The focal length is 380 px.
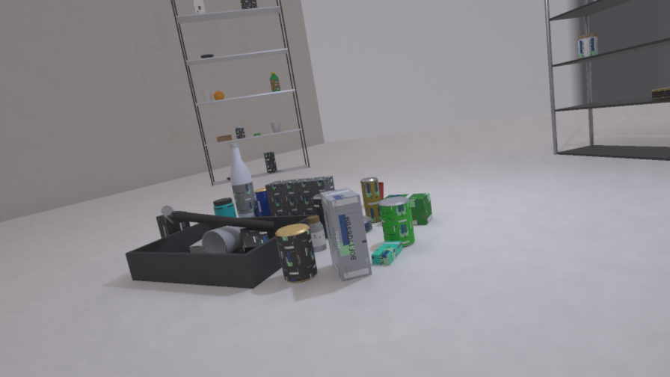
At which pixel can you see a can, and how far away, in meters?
(371,198), 1.121 meters

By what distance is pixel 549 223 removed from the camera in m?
0.895

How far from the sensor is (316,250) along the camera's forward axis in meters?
0.963

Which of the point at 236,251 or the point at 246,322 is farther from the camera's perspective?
the point at 236,251

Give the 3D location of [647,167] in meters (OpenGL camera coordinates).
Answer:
(1.043, 0.069, -1.253)

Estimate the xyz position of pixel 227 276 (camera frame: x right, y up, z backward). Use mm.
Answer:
(-235, -193, -824)

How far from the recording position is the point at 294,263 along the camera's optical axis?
779 millimetres

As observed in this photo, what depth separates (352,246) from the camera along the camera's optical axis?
754 mm

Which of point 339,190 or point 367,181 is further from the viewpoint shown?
point 367,181

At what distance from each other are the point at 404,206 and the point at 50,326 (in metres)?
0.796

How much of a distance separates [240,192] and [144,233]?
0.484m

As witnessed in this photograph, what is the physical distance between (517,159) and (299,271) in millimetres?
1428

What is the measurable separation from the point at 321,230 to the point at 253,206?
516mm

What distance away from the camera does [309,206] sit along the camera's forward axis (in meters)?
1.141

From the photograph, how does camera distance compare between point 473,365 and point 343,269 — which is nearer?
point 473,365

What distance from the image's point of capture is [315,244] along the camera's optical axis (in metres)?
0.960

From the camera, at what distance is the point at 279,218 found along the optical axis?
3.578 ft

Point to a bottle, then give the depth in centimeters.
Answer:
[241, 185], 137.0 centimeters

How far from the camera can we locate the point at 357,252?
0.758 m
